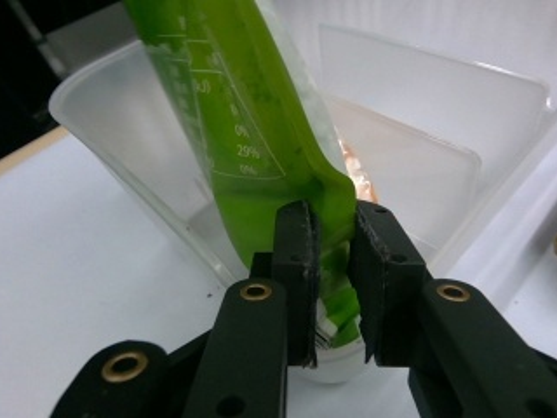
<question>Depth check: which is nearer the camera, pixel (145,260) or pixel (124,25)?</question>
<answer>pixel (145,260)</answer>
<question>whats closer to the camera pixel (155,121) or pixel (13,281)</question>
<answer>pixel (155,121)</answer>
<question>What is the distance between the camera and pixel (286,258), in cm? A rough figure will do.</question>
<answer>8</answer>
<question>How far is pixel (542,204) from me, looking through this camera, in cm? A rough figure will do.</question>
<answer>18</answer>
<question>Between pixel (47,40) and pixel (542,204), how far is it, in cm? A rough figure will do.</question>
<answer>153</answer>
<question>At what distance from the camera does pixel (47,40) appear, in cm? A rough figure will do.</question>
<answer>129</answer>
<question>how far is pixel (155,121) from pixel (124,25) in real life
Answer in cm. A rough figure will do.</question>
<answer>152</answer>
